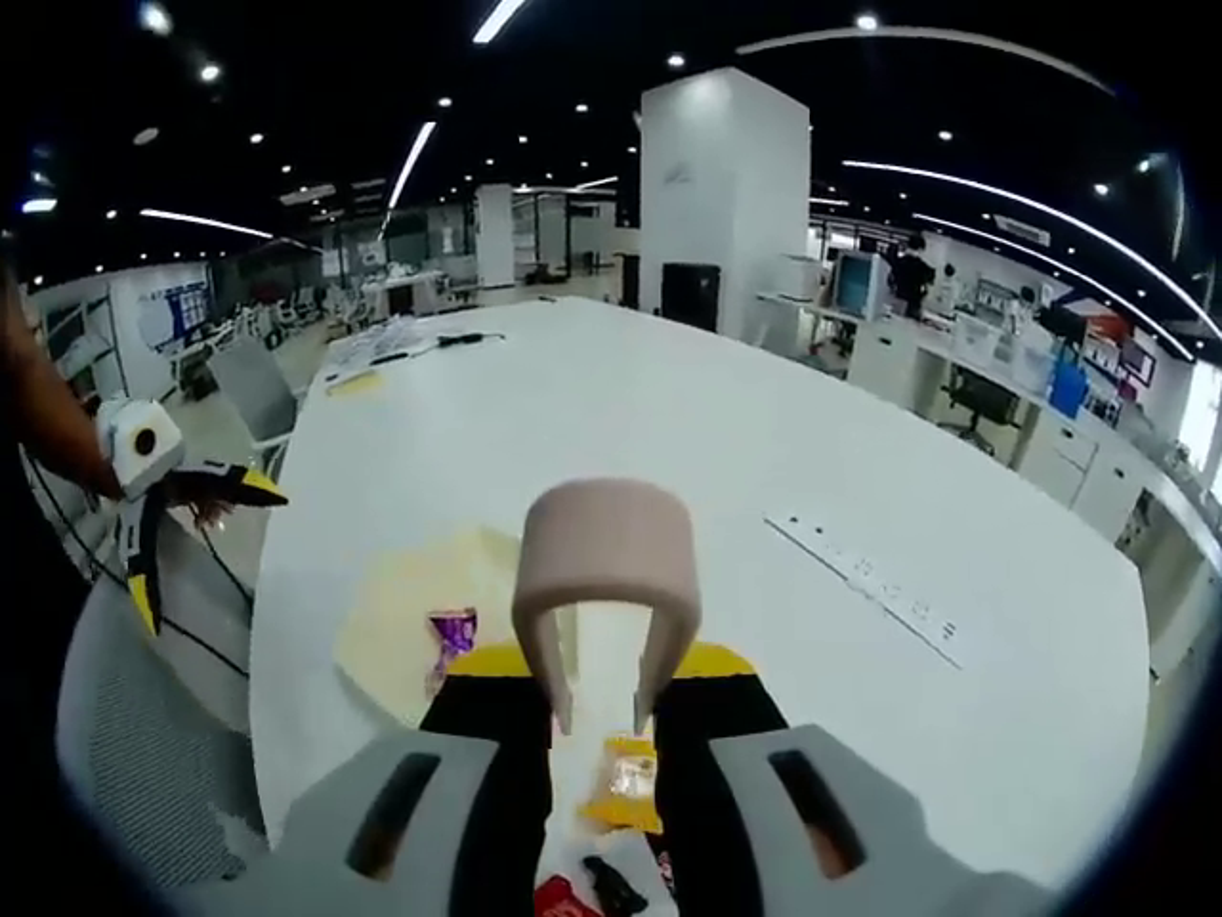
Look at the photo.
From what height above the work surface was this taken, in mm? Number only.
287

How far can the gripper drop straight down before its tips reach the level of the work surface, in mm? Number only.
173

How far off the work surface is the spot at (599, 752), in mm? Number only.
0

